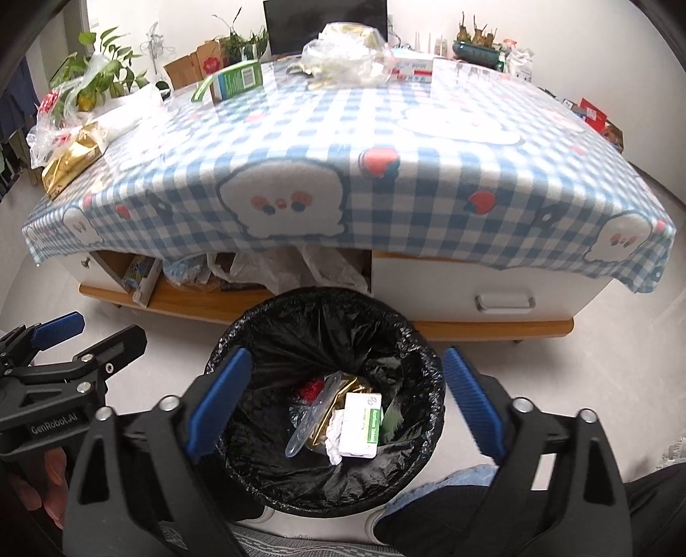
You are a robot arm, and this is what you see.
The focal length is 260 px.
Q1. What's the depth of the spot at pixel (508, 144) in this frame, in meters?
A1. Somewhere near 0.174 m.

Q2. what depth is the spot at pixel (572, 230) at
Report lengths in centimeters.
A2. It's 17.2 cm away.

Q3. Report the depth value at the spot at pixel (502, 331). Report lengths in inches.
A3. That's 15.4 in.

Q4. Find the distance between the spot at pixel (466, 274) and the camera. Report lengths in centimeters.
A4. That's 30.4 cm.

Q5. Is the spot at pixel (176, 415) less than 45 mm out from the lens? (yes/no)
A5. no

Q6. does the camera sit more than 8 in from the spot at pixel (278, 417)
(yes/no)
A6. yes

